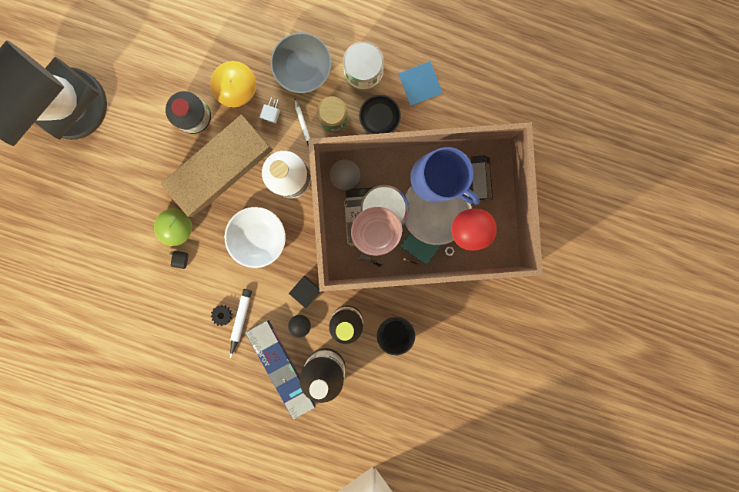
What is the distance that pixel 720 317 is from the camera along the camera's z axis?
2154mm

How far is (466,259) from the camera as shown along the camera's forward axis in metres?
2.149

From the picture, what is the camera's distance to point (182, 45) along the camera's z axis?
7.045 feet

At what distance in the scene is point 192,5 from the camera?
214.6 cm

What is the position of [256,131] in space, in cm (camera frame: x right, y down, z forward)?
(-20.7, -21.0, 209.2)

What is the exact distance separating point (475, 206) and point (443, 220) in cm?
10.0

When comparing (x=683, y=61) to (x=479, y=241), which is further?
(x=683, y=61)

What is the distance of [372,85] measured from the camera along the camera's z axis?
2113 millimetres

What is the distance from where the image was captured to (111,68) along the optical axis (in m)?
2.148

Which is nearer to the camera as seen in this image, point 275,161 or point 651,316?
point 275,161

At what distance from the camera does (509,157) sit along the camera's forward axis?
214.7 centimetres

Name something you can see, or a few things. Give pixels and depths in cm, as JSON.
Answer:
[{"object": "bowl", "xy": [255, 237], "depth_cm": 214.7}, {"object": "bottle", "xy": [322, 375], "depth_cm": 191.7}]

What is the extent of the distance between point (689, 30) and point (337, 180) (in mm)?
723

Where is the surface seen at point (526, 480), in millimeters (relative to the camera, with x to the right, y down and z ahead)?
(298, 445, 2157)

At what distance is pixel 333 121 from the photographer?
79.34 inches

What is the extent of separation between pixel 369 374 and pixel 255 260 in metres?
0.305

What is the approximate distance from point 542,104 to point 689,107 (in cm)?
27.7
